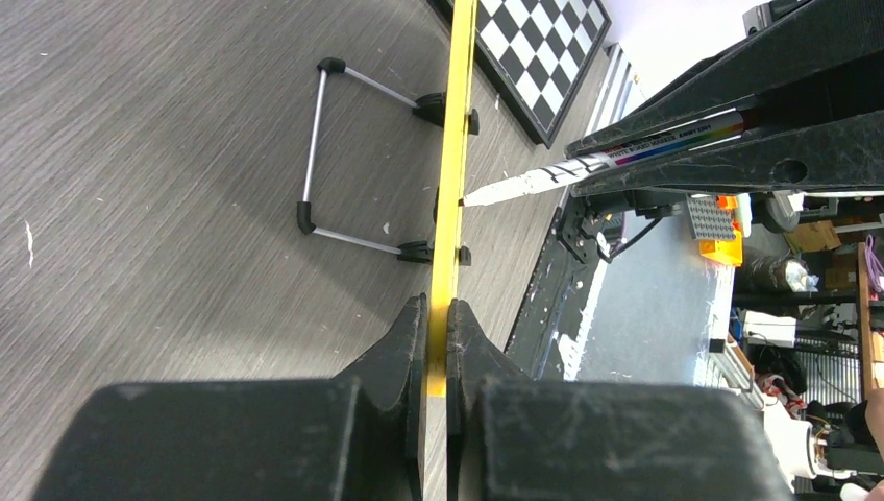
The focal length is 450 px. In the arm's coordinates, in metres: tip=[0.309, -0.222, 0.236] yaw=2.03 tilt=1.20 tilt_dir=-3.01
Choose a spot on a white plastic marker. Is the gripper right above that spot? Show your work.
White plastic marker: pixel (722, 125)
Spot straight below the gripper: (239, 327)
Error right in the image ≈ 0.088 m
Error up in the image ≈ 0.070 m
Image right, in the arm's axes = (cos(yaw), sin(yaw)) = (cos(2.03), sin(2.03)) = (-0.443, 0.896)
Image up, in the arm's axes = (-sin(yaw), cos(yaw)) = (-0.896, -0.443)
Move = error right × image right + error up × image up = 0.088 × (-0.443, 0.896) + 0.070 × (-0.896, -0.443) = (-0.102, 0.048) m
Target = tip + move = (0.309, -0.222) + (-0.102, 0.048) = (0.207, -0.174) m
Length of the move = √((-0.102)² + 0.048²) = 0.113 m
Lined up (within 0.02 m)? 0.113 ≥ 0.02, so no
